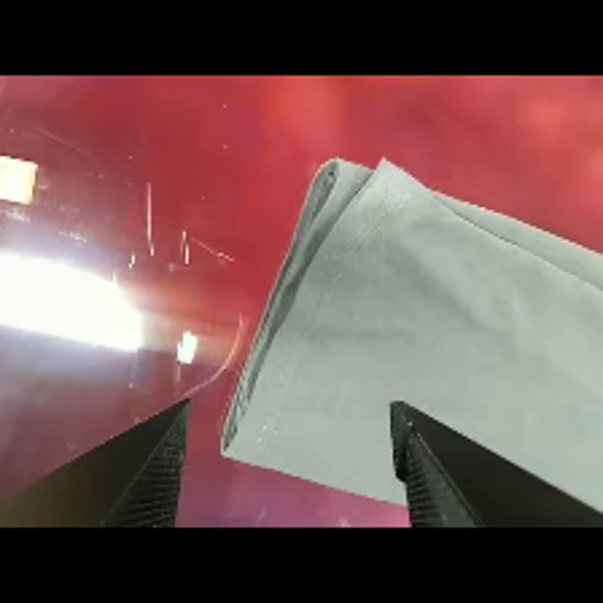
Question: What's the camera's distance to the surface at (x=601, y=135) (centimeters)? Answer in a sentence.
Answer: From the look of it, the surface at (x=601, y=135) is 36.4cm from the camera.

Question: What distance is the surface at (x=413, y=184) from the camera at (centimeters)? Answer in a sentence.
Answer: The range from the camera to the surface at (x=413, y=184) is 34.7cm.

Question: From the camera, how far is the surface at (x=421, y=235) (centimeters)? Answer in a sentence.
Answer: Looking through the camera, the surface at (x=421, y=235) is about 34.9cm away.

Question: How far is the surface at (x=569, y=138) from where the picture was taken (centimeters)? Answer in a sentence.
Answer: The estimated depth of the surface at (x=569, y=138) from the camera is 36.2cm.

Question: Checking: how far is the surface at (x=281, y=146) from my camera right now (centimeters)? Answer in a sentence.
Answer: The estimated depth of the surface at (x=281, y=146) from the camera is 33.7cm.

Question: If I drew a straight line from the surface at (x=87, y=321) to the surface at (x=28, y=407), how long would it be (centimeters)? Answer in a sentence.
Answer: The distance of the surface at (x=87, y=321) from the surface at (x=28, y=407) is about 5.6cm.

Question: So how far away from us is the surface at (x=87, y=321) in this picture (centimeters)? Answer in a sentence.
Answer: The camera sees the surface at (x=87, y=321) at a depth of 33.9cm.

